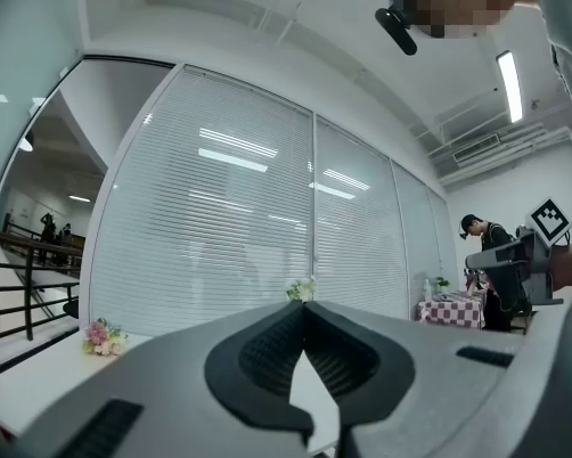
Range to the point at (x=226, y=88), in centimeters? 102 cm
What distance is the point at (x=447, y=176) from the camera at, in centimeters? 261 cm
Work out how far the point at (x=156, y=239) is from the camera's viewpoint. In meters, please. 0.68 m
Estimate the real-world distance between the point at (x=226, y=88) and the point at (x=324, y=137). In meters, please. 0.86 m
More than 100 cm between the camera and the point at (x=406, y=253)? yes
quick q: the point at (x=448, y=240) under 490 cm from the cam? yes
